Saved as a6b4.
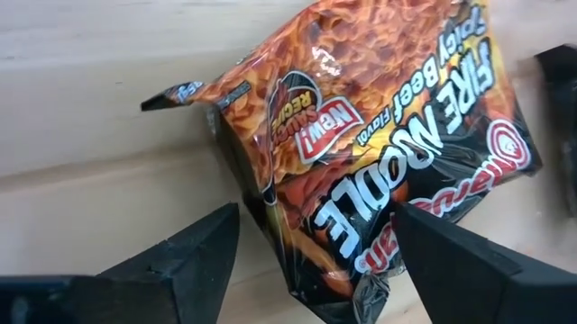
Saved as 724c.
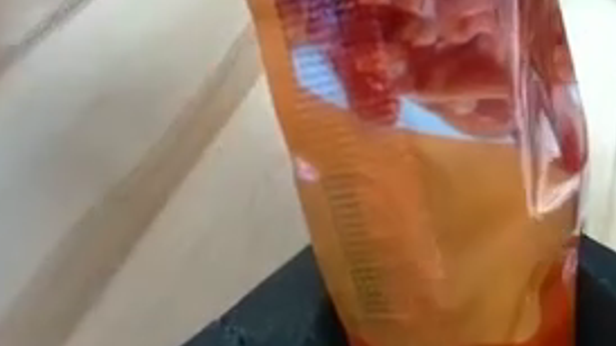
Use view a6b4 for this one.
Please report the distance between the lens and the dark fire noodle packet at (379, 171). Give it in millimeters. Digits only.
92

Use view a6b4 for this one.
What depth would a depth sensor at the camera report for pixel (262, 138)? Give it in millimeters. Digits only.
84

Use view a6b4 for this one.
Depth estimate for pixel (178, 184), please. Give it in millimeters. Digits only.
96

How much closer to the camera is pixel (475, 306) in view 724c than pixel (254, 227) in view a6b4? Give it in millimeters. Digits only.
31

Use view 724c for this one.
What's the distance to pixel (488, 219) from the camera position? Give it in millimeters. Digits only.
73

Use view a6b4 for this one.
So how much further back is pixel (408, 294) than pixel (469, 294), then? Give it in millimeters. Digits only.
63

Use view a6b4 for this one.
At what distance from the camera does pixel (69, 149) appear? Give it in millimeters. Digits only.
85

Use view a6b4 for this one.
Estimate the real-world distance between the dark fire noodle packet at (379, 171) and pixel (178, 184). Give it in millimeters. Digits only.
65

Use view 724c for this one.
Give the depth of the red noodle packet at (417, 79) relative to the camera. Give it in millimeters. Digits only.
69

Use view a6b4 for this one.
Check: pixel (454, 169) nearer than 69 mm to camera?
Nope.

